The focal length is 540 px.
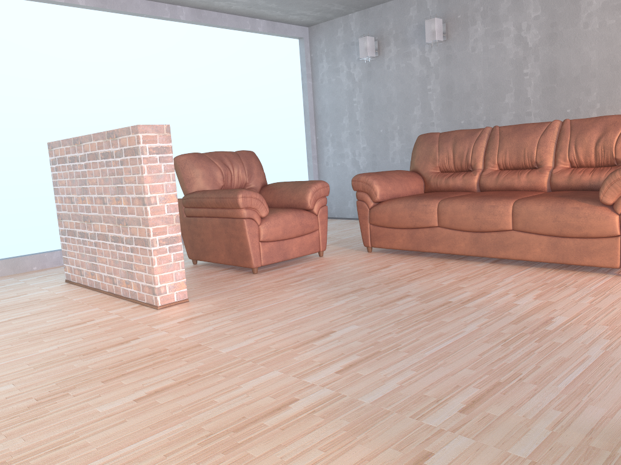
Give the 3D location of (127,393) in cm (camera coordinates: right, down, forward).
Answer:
(-67, 59, 197)

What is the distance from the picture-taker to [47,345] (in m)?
2.60

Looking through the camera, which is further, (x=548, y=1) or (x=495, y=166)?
(x=548, y=1)

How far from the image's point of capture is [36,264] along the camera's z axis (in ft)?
15.5

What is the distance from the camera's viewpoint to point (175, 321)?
2.84 metres

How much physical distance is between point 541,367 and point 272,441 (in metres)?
1.02

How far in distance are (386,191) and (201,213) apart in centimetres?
147

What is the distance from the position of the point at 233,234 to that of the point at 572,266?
2.31m

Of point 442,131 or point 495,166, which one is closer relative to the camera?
point 495,166

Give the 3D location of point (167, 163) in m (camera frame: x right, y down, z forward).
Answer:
(-0.83, -0.40, 3.11)

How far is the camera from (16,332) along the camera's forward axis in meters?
2.86

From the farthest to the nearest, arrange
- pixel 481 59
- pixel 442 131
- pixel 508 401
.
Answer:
pixel 442 131, pixel 481 59, pixel 508 401

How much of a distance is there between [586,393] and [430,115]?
177 inches

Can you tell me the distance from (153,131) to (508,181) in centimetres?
262

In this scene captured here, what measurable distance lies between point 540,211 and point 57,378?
111 inches

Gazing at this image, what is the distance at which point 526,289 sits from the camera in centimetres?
299

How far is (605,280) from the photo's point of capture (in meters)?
3.08

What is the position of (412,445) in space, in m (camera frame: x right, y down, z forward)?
(0.28, 0.59, 1.49)

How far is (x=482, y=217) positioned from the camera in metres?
3.64

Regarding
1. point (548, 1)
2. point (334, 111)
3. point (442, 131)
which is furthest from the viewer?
point (334, 111)

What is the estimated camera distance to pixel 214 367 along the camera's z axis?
2.16 metres

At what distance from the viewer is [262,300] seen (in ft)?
10.4

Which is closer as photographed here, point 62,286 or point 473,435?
point 473,435
